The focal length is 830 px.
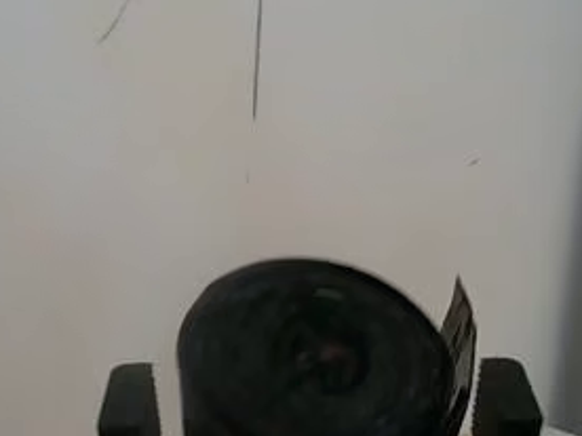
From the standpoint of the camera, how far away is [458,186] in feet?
2.003

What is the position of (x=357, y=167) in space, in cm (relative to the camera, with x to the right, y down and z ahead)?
(3.8, -2.8, 47.9)

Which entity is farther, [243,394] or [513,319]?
[513,319]

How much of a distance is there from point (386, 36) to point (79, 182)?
242 millimetres

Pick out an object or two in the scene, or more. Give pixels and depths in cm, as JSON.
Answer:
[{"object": "garbage bag", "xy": [313, 392], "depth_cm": 14.0}]

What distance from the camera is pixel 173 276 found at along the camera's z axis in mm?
359

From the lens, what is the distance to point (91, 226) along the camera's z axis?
1.024ft

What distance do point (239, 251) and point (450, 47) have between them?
0.248 metres

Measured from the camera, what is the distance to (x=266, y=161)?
402 millimetres

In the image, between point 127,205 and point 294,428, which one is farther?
point 127,205

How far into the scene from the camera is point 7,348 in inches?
11.44

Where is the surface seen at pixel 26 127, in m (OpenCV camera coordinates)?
(-0.088, -0.029, 0.280)

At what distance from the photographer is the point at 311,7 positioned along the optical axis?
417 millimetres

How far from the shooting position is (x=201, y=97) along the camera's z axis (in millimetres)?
355

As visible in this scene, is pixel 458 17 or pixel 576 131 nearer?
pixel 458 17

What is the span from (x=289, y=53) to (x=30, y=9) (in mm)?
155

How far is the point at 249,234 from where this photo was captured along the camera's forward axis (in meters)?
0.399
